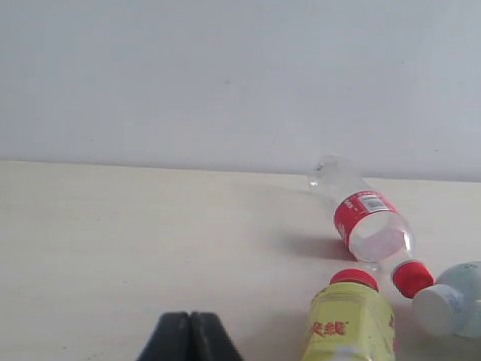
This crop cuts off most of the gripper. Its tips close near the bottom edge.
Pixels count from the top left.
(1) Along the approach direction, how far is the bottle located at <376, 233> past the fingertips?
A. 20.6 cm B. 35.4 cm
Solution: B
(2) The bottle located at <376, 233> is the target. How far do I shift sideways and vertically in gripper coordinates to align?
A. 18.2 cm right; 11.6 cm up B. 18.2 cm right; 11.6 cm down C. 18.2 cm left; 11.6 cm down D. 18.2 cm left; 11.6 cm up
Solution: B
